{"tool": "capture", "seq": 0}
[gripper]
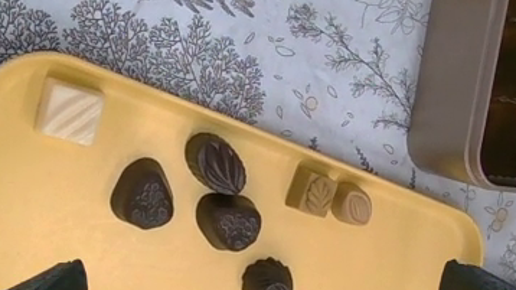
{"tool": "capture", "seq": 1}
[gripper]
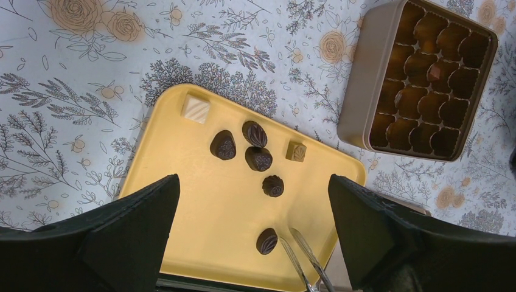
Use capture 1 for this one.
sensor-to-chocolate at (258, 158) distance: 31.5cm
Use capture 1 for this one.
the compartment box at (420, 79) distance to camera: 34.0cm
